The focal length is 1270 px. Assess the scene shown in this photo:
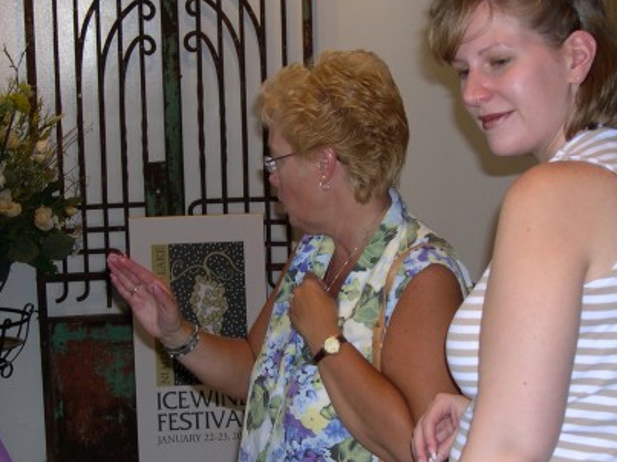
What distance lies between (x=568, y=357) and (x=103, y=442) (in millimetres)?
3647

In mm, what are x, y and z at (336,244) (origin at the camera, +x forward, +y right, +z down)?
(2275, 49, 23)

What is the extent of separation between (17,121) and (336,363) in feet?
8.47

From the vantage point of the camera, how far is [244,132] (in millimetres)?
4839

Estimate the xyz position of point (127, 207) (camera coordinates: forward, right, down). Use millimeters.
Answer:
(4788, -682, -90)

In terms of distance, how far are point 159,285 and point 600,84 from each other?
109 cm

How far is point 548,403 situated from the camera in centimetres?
134

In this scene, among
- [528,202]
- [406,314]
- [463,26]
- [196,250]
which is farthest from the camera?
[196,250]

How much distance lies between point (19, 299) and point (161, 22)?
116 cm

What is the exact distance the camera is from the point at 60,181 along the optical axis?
178 inches

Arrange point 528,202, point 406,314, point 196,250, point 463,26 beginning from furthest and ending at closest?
point 196,250
point 406,314
point 463,26
point 528,202

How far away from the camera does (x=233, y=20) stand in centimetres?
480

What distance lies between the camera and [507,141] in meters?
1.57

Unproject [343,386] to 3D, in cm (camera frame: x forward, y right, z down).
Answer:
(196, 5, 24)

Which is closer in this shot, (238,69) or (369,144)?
(369,144)

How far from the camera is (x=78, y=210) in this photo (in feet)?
15.6

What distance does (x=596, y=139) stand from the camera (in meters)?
1.49

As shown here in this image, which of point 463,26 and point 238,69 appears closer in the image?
point 463,26

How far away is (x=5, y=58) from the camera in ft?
15.4

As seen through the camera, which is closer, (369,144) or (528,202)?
(528,202)

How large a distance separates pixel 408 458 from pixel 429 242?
37 cm

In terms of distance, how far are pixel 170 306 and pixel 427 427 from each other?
0.83 meters

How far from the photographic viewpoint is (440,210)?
505 cm
